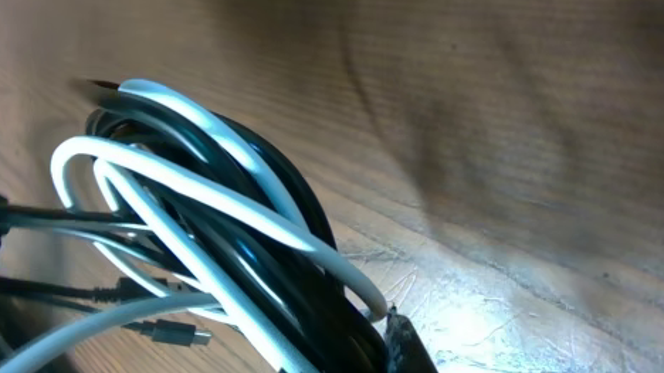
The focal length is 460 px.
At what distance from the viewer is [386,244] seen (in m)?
0.198

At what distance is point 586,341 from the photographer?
0.151 metres

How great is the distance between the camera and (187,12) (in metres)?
0.289

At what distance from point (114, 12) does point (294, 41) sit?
185 millimetres

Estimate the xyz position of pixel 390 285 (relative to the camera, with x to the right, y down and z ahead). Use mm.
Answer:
(25, 43, 196)

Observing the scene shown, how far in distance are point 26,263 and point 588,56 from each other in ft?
1.534

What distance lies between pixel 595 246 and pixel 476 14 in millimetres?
97

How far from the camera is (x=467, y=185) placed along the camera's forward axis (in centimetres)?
17.8

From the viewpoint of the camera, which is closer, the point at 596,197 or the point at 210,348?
the point at 596,197

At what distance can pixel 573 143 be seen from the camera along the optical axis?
15.6cm

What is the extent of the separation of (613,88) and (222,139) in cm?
12.9

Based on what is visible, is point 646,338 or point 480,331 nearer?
point 646,338

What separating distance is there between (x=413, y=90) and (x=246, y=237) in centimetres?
12.6

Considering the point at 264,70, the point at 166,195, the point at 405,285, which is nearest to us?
the point at 166,195

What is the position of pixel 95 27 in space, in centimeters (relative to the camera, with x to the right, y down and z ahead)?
(-18.0, -12.1, 35.8)

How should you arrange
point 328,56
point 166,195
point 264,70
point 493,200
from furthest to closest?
point 264,70, point 328,56, point 493,200, point 166,195

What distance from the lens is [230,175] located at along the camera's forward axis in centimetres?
9.8

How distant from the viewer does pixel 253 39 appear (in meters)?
0.253

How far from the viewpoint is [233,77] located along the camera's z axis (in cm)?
26.2

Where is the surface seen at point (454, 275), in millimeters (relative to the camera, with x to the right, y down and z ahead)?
(49, 35, 180)

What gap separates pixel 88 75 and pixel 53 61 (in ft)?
0.216

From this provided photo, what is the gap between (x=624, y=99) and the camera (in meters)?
0.148

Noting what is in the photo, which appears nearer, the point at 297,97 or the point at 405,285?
the point at 405,285
